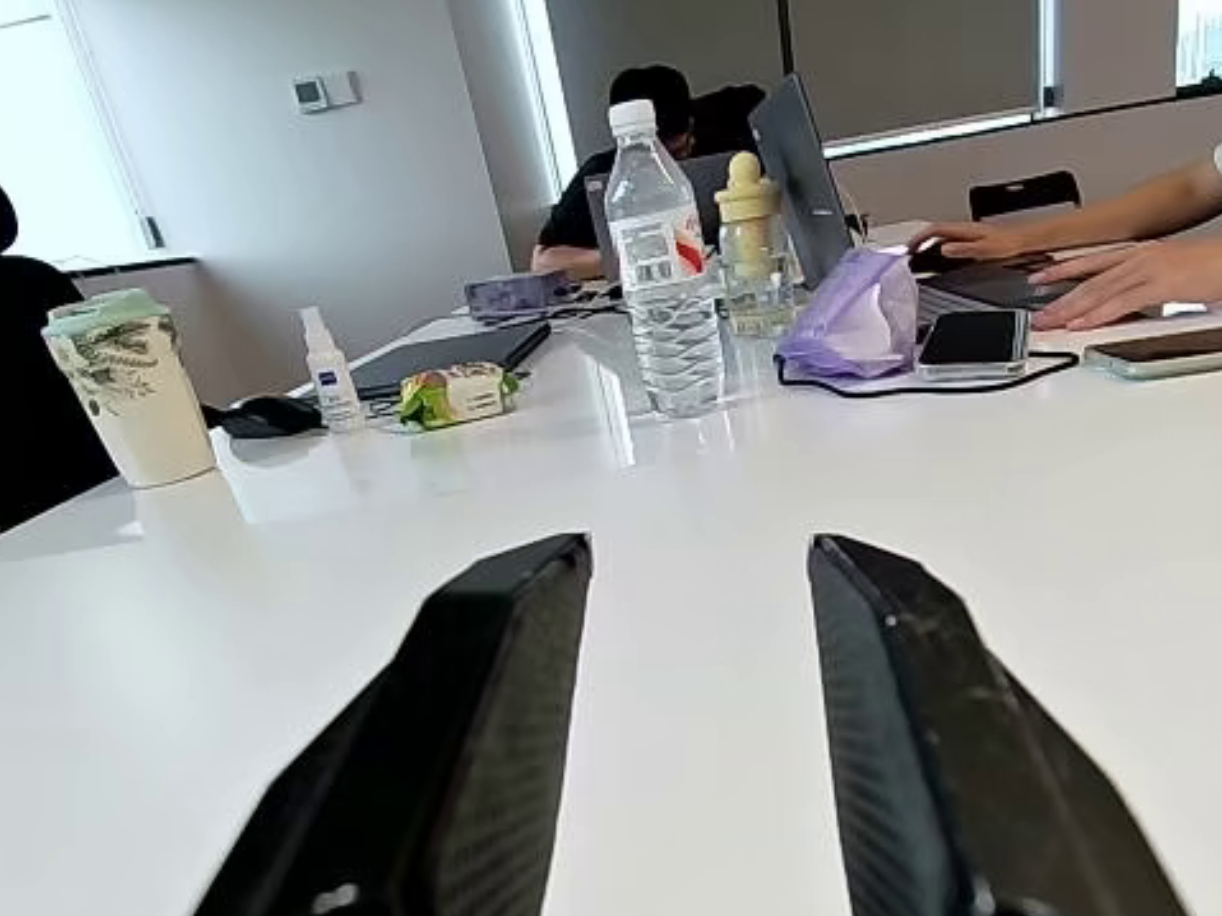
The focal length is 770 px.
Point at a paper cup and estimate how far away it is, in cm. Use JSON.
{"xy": [113, 340], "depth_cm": 59.9}
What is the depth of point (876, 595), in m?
0.08
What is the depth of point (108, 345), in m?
0.60
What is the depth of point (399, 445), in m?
0.67
